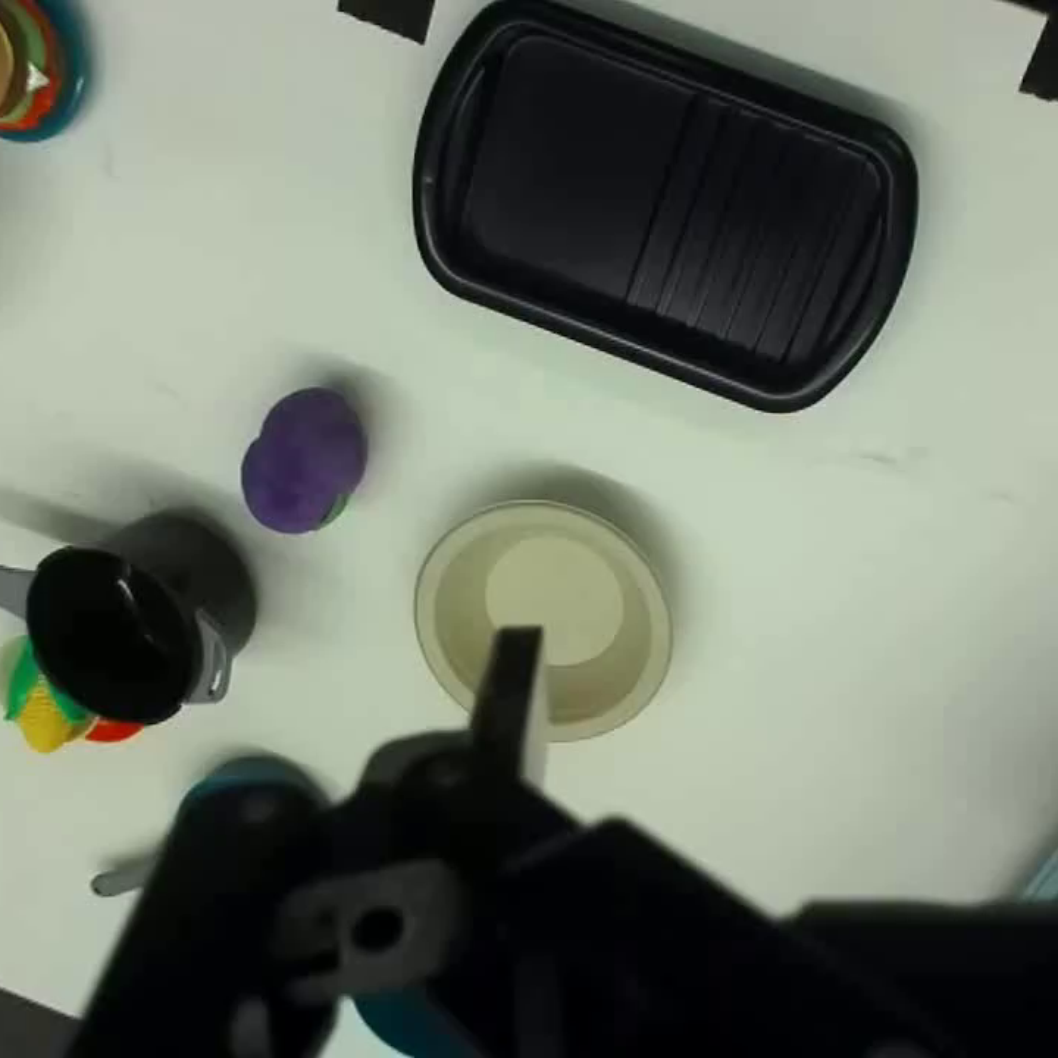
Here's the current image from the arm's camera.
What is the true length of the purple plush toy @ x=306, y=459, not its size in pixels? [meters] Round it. 0.09
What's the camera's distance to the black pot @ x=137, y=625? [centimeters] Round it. 66
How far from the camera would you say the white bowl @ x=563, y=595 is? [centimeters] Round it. 67
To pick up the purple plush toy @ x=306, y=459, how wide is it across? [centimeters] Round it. 6
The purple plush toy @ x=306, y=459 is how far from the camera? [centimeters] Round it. 59
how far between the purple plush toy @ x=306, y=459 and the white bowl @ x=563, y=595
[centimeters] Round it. 18
